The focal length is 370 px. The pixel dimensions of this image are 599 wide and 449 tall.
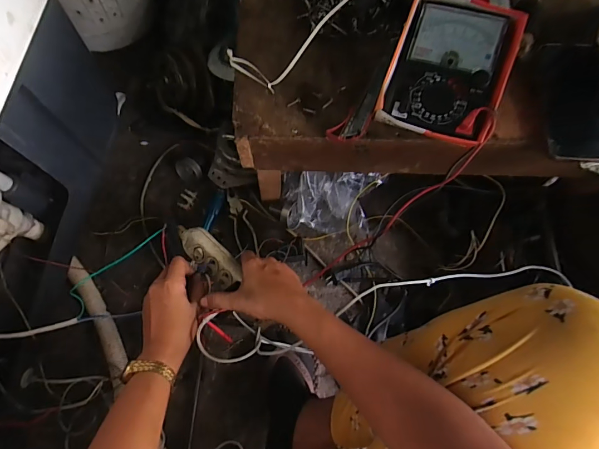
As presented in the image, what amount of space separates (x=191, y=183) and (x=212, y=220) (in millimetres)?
98

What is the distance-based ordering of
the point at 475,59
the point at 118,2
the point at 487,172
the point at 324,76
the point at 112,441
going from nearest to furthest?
the point at 112,441 < the point at 475,59 < the point at 324,76 < the point at 487,172 < the point at 118,2

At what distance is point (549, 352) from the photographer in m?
0.336

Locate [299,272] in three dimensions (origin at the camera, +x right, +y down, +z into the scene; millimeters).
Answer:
(-3, 95, 748)

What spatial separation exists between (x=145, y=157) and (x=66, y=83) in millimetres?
263

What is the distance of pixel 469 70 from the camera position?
0.433 m

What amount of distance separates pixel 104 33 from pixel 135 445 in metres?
0.802

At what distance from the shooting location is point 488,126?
1.410ft

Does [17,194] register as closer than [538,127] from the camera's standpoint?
No

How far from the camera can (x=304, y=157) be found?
1.690ft

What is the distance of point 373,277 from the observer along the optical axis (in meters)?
0.751

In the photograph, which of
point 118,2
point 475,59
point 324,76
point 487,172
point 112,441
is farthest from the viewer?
point 118,2

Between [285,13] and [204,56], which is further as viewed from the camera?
[204,56]

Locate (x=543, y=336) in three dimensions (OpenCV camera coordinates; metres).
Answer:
(0.212, 0.098, 0.341)

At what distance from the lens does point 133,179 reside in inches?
31.10

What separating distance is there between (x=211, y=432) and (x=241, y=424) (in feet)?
0.176

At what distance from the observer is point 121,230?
0.731m

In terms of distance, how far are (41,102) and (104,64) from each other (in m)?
0.408

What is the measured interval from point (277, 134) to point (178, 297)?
0.239m

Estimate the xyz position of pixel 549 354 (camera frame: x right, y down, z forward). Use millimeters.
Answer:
(213, 111, 336)

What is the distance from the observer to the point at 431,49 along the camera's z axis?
442 mm

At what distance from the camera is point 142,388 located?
0.382 m
